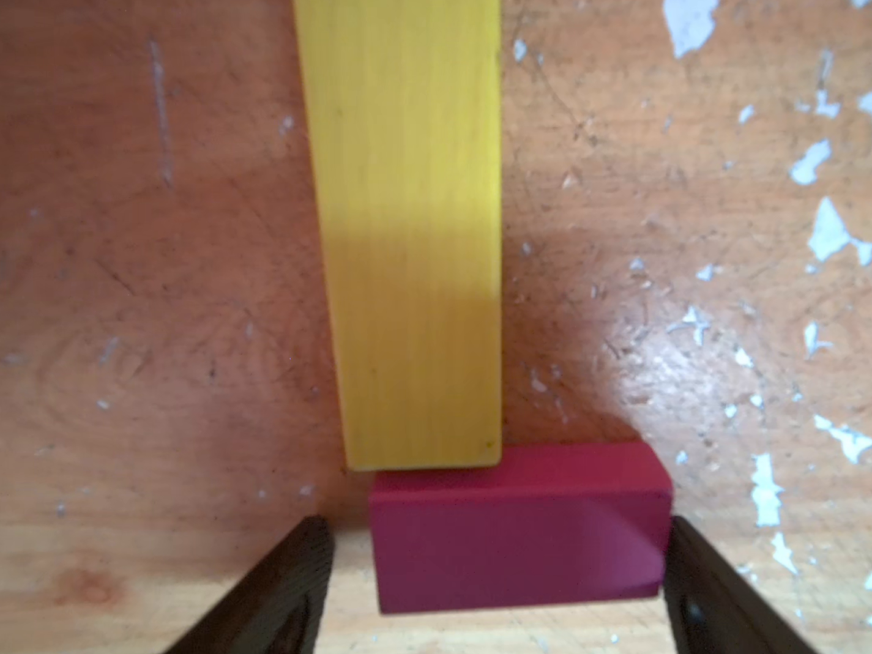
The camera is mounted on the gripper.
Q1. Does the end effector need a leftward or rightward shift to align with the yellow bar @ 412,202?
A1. The side of the gripper that the yellow bar @ 412,202 is on is the left.

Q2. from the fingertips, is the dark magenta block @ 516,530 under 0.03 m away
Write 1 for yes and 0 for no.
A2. 1

